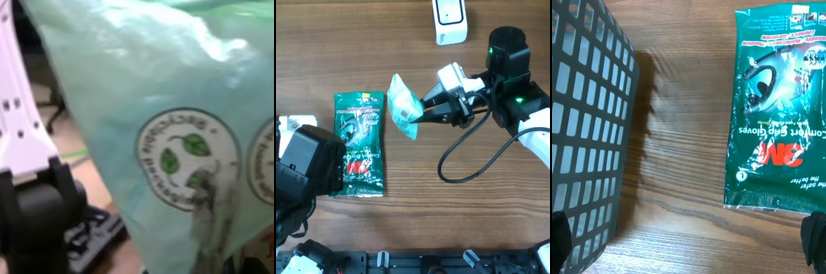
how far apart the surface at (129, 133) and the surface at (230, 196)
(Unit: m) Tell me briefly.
Around 0.019 m, point to point.
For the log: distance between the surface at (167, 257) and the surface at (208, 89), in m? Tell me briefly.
Around 0.029 m, point to point.
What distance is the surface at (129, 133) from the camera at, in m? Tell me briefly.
Around 0.068 m.
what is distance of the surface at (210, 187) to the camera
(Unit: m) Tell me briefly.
I'd estimate 0.066 m.
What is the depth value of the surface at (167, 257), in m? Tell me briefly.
That's 0.071 m.
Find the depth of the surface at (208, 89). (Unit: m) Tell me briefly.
Looks like 0.063 m.
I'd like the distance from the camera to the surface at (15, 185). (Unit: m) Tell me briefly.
It's about 0.417 m away.
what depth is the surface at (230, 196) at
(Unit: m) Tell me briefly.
It's 0.067 m away.
